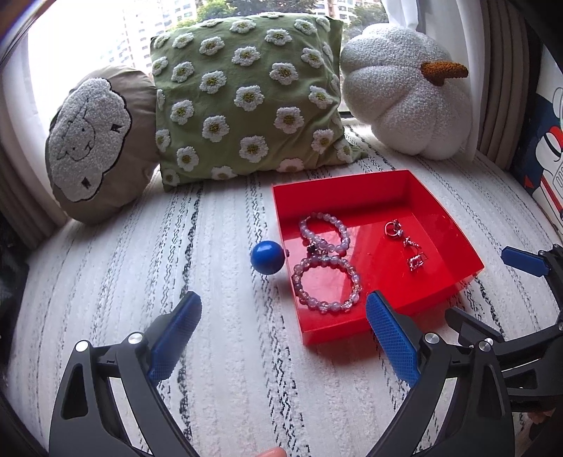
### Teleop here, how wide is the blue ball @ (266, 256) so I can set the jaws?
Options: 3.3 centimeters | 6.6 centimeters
3.3 centimeters

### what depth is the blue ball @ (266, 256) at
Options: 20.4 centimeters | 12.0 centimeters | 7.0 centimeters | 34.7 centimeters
20.4 centimeters

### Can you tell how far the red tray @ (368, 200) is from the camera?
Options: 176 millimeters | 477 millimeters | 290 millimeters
290 millimeters

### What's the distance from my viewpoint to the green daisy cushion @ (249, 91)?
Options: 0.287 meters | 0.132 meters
0.287 meters

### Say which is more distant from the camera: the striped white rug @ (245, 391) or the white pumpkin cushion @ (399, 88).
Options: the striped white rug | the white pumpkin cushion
the white pumpkin cushion

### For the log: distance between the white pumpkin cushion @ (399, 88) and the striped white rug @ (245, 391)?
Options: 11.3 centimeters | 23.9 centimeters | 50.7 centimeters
50.7 centimeters

